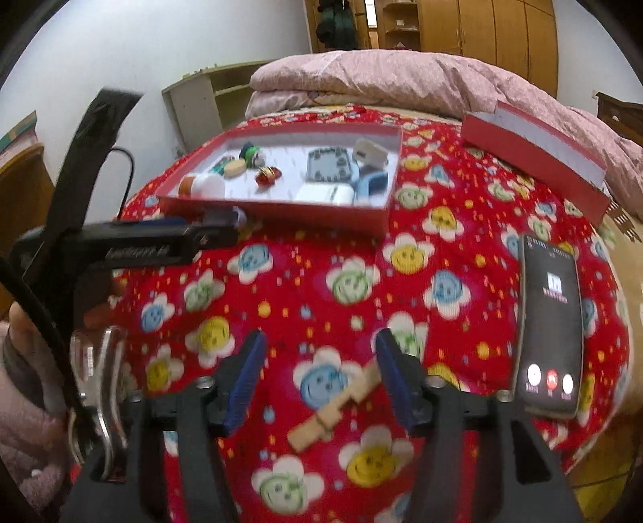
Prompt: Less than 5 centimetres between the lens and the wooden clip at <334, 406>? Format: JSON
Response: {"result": false}

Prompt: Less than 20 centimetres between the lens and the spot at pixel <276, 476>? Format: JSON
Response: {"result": true}

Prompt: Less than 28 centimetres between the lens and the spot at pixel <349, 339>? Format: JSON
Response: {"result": true}

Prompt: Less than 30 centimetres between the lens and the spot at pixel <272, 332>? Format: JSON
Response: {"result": true}

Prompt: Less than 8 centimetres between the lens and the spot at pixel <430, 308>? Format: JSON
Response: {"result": false}

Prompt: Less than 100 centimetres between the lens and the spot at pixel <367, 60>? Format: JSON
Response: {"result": true}

